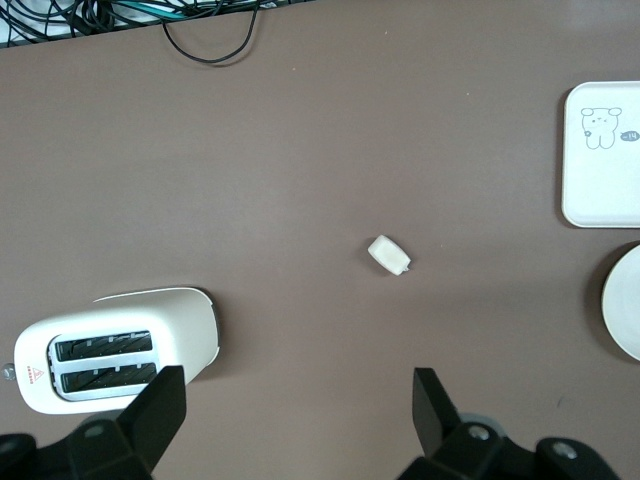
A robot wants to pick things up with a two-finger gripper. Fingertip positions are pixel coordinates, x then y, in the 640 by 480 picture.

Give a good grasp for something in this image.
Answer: [[376, 268], [400, 241]]

